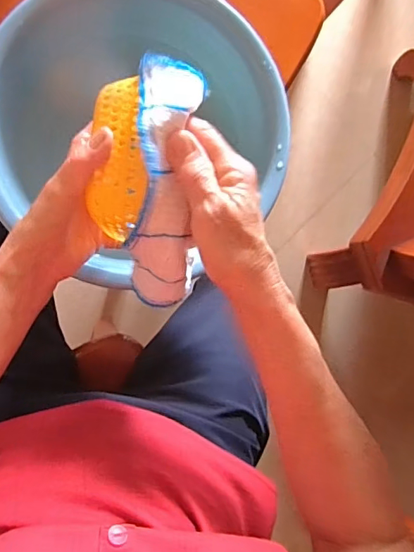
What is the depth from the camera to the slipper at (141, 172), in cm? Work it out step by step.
Edges: (164, 55), (145, 303)
Physical span parallel to the image plane: about 17.7 cm
Span in pixels = sqrt((164 - 145)^2 + (303 - 55)^2) = 249 px
Focal length: about 460 px
Distance from the camera = focal length * physical span / span in pixels = 460 * 17.7 / 249 = 32.7 cm
